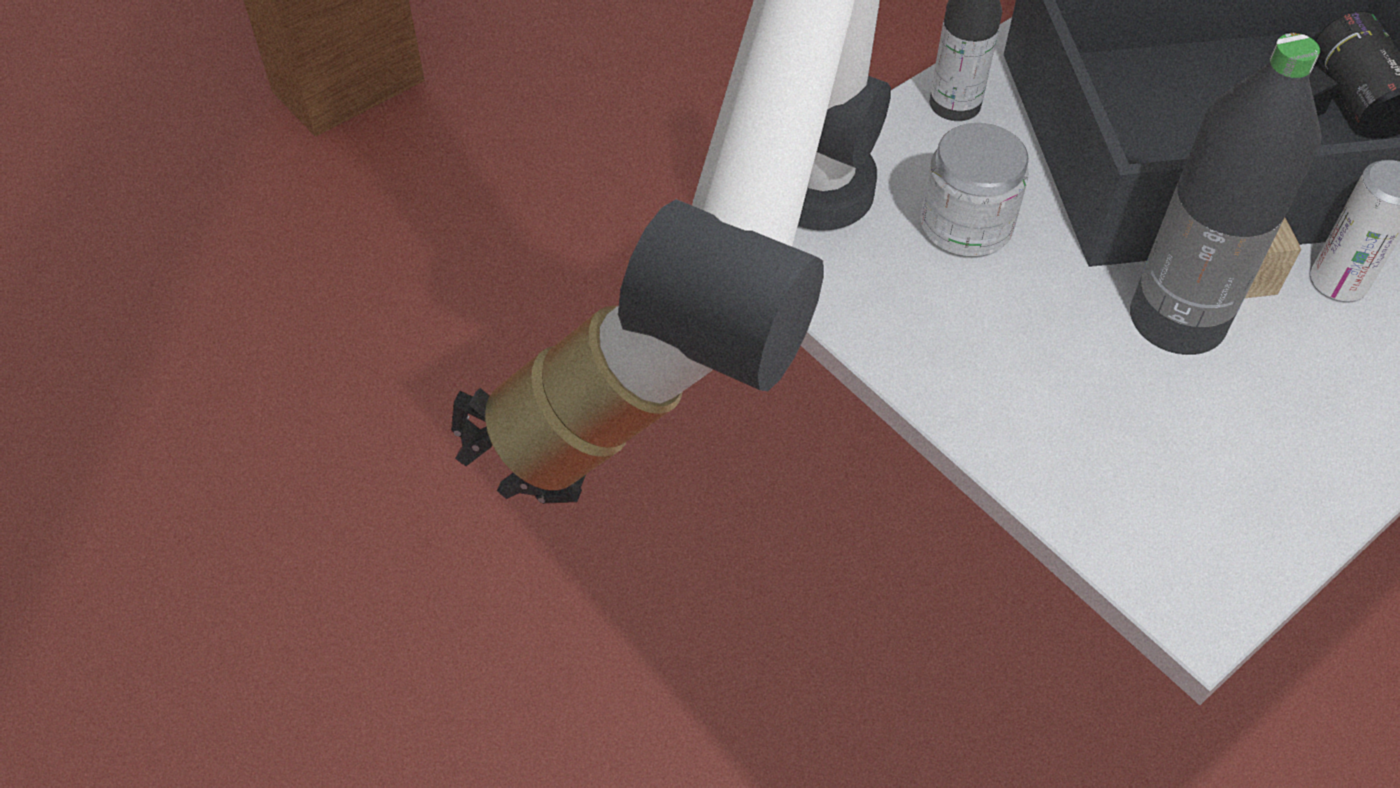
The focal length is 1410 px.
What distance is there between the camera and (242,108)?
8.718ft

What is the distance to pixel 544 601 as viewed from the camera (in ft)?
6.725

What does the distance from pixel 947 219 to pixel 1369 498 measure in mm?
428

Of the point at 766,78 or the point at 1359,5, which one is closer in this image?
the point at 766,78

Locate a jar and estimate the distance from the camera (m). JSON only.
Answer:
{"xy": [975, 189], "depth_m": 1.250}

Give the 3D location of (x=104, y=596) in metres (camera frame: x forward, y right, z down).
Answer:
(2.050, -0.866, 0.294)

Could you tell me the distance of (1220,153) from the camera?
1082 mm

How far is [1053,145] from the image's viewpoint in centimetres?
137.1

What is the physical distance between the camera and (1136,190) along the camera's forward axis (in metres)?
1.237

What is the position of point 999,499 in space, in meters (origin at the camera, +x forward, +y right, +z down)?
(1.165, 0.247, 0.087)

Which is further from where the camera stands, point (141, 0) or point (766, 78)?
point (141, 0)

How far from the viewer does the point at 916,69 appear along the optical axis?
2.733 metres

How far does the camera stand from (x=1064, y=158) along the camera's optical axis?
134.6 centimetres

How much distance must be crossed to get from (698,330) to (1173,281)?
1.978ft

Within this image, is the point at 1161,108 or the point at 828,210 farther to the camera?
the point at 1161,108

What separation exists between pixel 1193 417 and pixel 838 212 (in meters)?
0.366

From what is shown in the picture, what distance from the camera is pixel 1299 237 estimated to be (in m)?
1.324

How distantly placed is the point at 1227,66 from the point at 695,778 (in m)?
1.107
